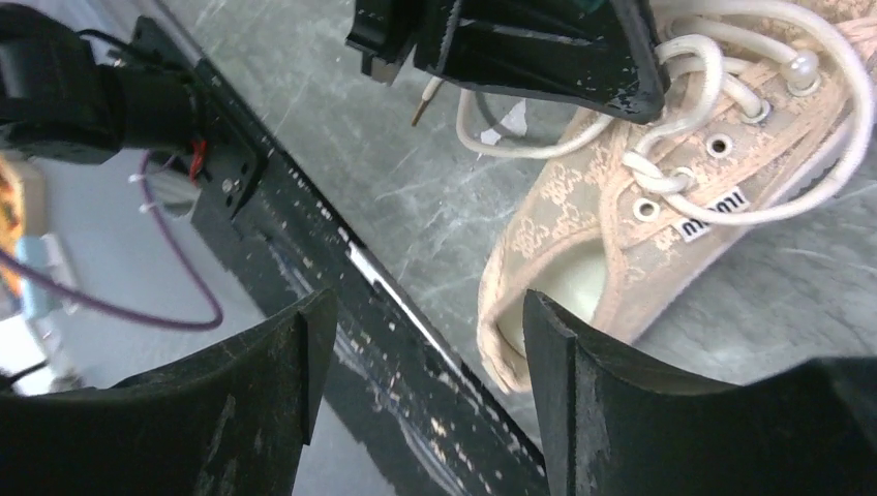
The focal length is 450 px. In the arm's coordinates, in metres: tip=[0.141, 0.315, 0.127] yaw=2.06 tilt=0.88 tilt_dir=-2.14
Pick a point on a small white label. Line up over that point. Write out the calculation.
Small white label: at (732, 202)
Going straight down, the gripper lands at: (493, 276)
Offset right in the image ≈ 0.086 m
Offset up in the image ≈ 0.034 m
Image right, in the arm's axes = (cos(yaw), sin(yaw)) = (cos(2.06), sin(2.06)) = (-0.470, 0.883)
Image up, in the arm's axes = (-sin(yaw), cos(yaw)) = (-0.883, -0.470)
Move = offset right · image right + offset up · image up = 0.086 · (-0.470, 0.883) + 0.034 · (-0.883, -0.470) = (-0.070, 0.060) m
Target = tip + move = (0.141, 0.315) + (-0.070, 0.060) = (0.071, 0.375) m
Length of the move = √((-0.070)² + 0.060²) = 0.092 m
Lined up before moving (within 0.02 m)? 0.092 ≥ 0.02, so no
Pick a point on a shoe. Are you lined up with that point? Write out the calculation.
Shoe: at (640, 206)
Going straight down, the gripper lands at: (493, 276)
Offset right in the image ≈ 0.057 m
Offset up in the image ≈ 0.032 m
Image right, in the arm's axes = (cos(yaw), sin(yaw)) = (cos(2.06), sin(2.06)) = (-0.470, 0.883)
Image up, in the arm's axes = (-sin(yaw), cos(yaw)) = (-0.883, -0.470)
Move = offset right · image right + offset up · image up = 0.057 · (-0.470, 0.883) + 0.032 · (-0.883, -0.470) = (-0.055, 0.035) m
Target = tip + move = (0.141, 0.315) + (-0.055, 0.035) = (0.086, 0.350) m
Length of the move = √((-0.055)² + 0.035²) = 0.065 m
Lined up (within 0.02 m)? 0.065 ≥ 0.02, so no
